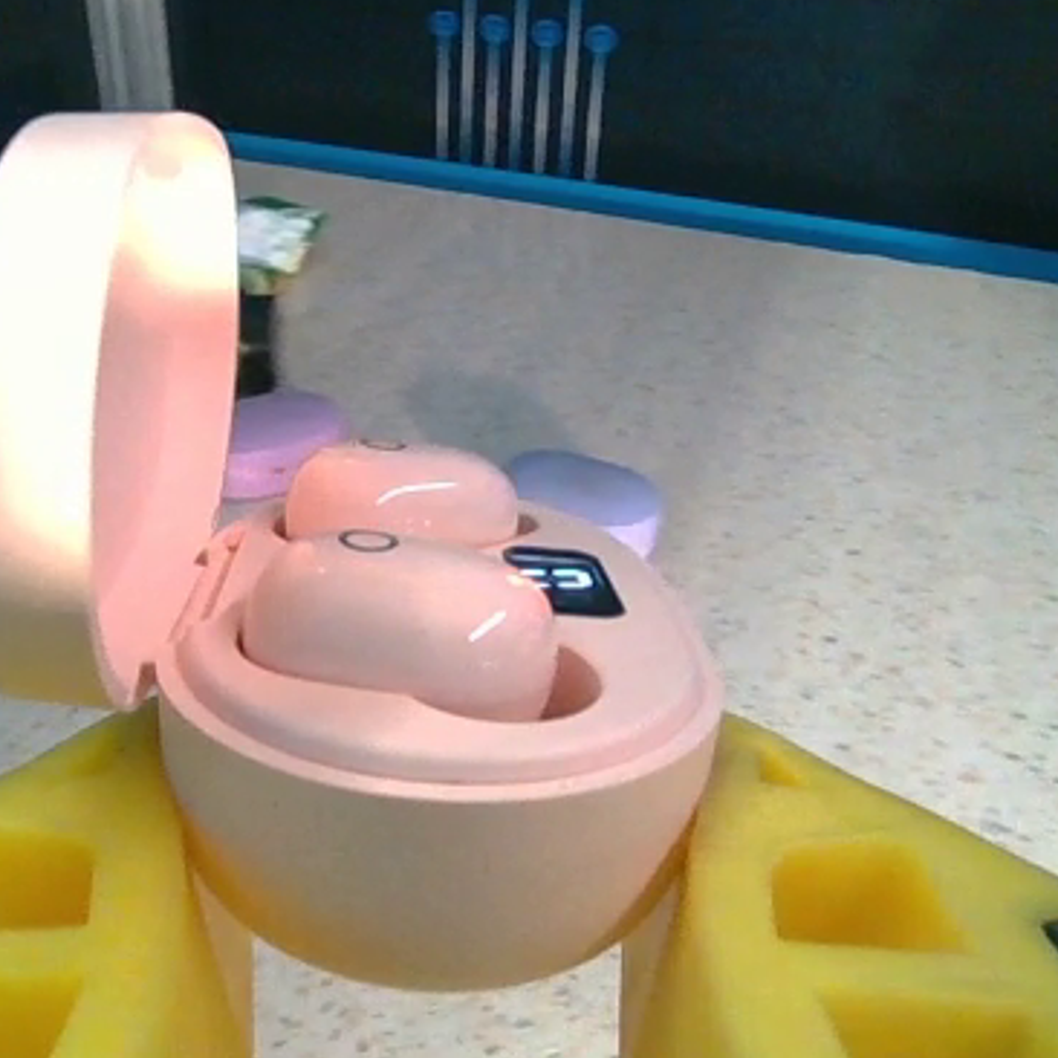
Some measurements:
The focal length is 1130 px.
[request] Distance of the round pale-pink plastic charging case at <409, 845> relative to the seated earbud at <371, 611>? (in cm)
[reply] Roughly 1.4 cm
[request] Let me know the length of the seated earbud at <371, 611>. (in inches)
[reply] Roughly 0.8 in
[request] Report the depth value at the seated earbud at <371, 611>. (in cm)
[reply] Roughly 6.9 cm
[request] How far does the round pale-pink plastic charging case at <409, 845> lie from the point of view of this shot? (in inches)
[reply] Roughly 2.4 in
